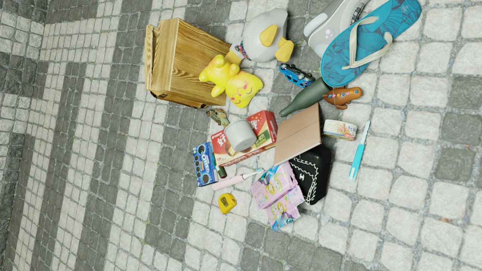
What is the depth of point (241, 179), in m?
1.151
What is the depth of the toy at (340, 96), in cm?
92.6
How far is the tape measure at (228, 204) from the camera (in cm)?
117.9
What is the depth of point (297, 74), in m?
1.025
